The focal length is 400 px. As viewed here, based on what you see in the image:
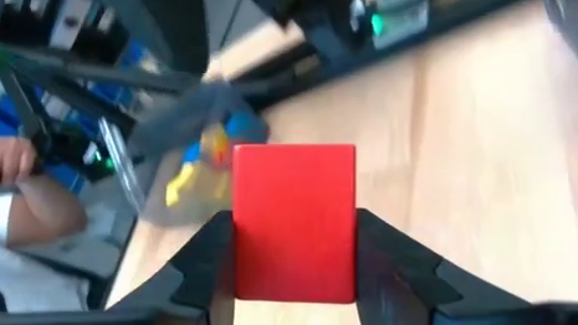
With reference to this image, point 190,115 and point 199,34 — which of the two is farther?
point 190,115

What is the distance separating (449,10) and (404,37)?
41 millimetres

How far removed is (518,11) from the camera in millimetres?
312

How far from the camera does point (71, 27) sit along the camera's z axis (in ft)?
0.56

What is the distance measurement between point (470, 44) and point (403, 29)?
0.186 feet

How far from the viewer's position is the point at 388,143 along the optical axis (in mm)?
333

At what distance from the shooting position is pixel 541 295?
213 millimetres

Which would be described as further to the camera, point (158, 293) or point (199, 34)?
point (199, 34)

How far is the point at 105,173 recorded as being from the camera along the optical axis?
782 mm

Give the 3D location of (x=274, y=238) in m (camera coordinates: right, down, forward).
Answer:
(-0.004, 0.018, 0.096)

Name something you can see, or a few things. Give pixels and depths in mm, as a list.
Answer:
- red block [293, 222]: 96 mm

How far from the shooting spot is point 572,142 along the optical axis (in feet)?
0.79

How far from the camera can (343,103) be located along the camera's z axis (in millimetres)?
398

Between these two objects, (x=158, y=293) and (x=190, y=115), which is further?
(x=190, y=115)

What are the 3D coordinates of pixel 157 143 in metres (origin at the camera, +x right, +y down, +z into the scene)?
(-0.184, -0.027, 0.547)

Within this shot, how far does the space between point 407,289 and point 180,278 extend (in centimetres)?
3.9

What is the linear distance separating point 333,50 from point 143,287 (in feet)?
1.16

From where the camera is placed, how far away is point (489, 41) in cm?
31.6
